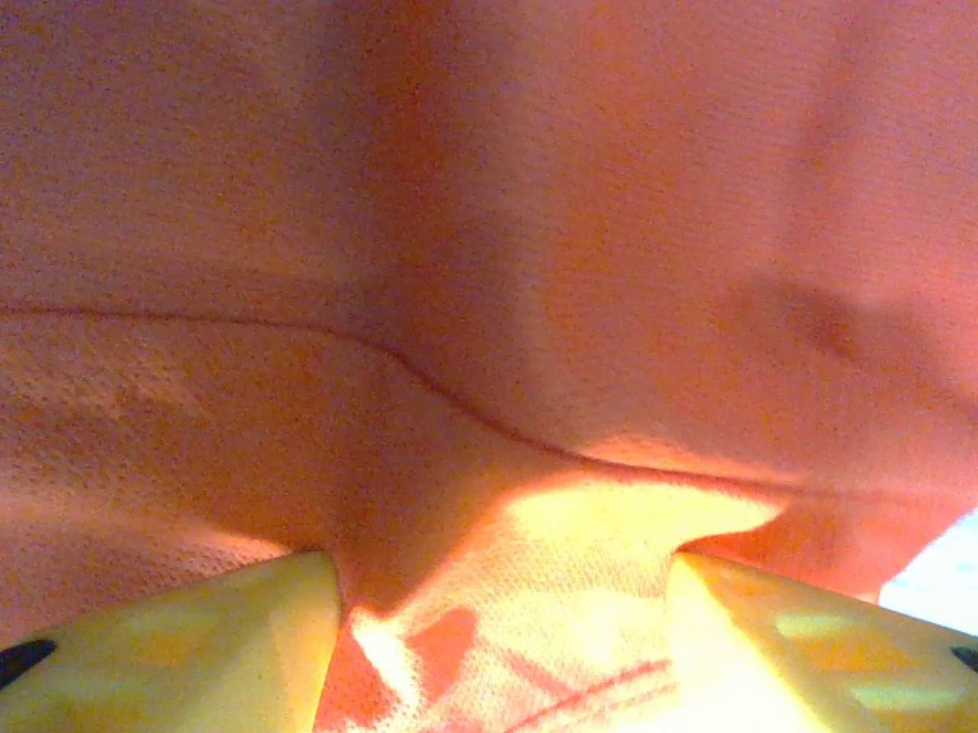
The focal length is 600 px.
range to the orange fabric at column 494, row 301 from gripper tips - 4 cm.
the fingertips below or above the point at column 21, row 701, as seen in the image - Above.
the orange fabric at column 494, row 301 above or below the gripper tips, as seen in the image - Above.
